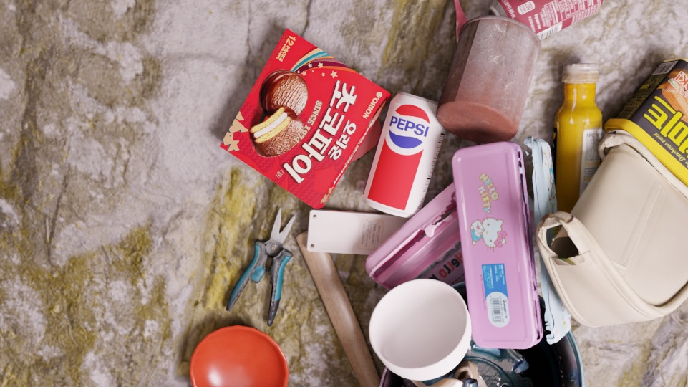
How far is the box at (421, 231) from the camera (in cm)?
78.1
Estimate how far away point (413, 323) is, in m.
0.661
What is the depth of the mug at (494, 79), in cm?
71.3
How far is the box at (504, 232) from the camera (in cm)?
69.9
